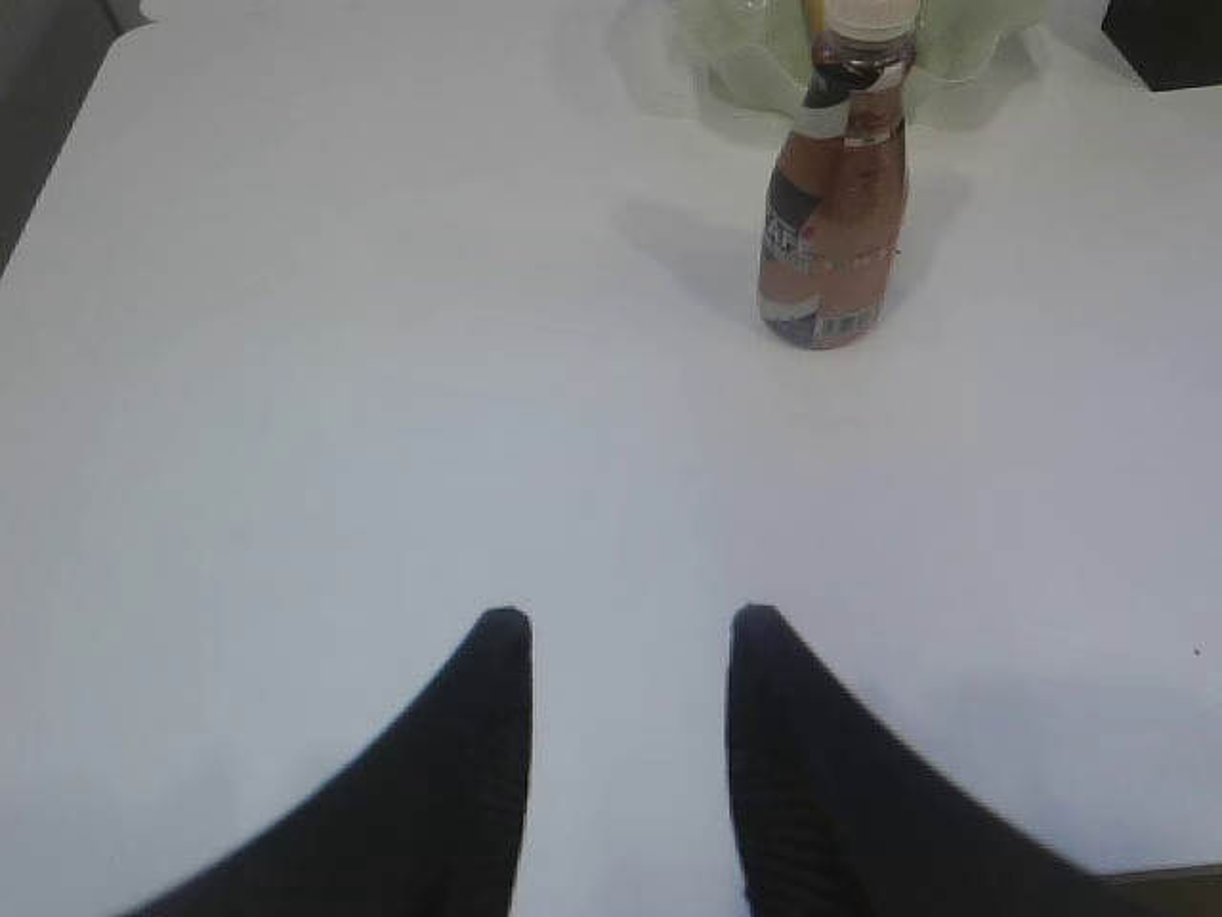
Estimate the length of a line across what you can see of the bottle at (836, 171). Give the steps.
Physical size ≈ 5.1 cm
Edges: (777, 165), (906, 179)
Size in pixels = sqrt((906 - 777)^2 + (179 - 165)^2) = 130 px
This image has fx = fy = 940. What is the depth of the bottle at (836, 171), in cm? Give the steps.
Distance from the camera = focal length * physical size / size in pixels = 940 * 5.1 / 130 = 36.9 cm
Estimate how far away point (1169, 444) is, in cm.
39.9
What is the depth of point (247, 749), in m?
0.341
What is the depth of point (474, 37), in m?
0.622
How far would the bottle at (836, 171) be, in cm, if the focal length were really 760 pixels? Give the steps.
Distance from the camera = focal length * physical size / size in pixels = 760 * 5.1 / 130 = 29.8 cm
